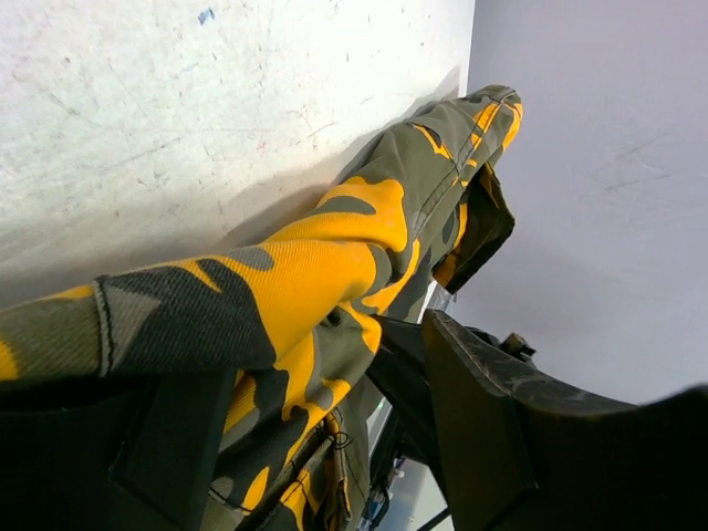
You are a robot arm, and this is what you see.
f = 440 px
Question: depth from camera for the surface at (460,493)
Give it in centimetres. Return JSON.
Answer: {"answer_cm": 10.0}

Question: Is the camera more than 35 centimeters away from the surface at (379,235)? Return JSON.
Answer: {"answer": false}

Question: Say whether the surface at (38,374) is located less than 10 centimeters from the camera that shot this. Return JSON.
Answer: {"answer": true}

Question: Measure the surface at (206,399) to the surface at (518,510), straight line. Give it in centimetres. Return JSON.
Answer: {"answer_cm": 6.0}

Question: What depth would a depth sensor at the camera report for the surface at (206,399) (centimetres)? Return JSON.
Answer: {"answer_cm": 8.6}

